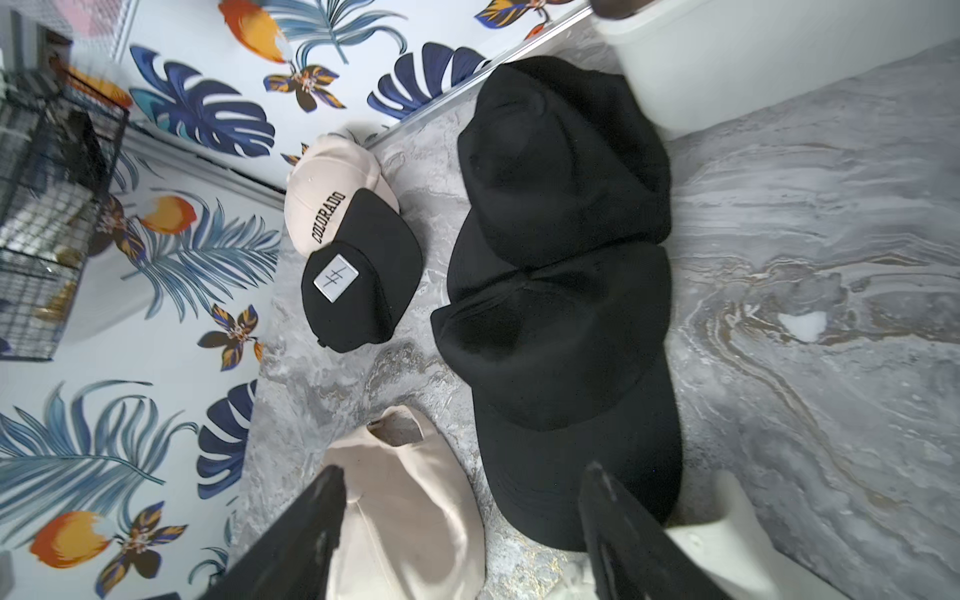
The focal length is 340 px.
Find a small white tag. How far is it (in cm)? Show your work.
Position in the image: (338, 273)
Endpoints: (322, 292), (349, 263)
Span in pixels = sqrt((349 - 322)^2 + (292 - 263)^2) = 40 px
Real span ≈ 5.0 cm
Depth = focal length * real span / span in pixels = 340 * 5.0 / 40 = 42.5 cm
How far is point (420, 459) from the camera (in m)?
0.34
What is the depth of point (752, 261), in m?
0.24
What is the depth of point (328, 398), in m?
0.51
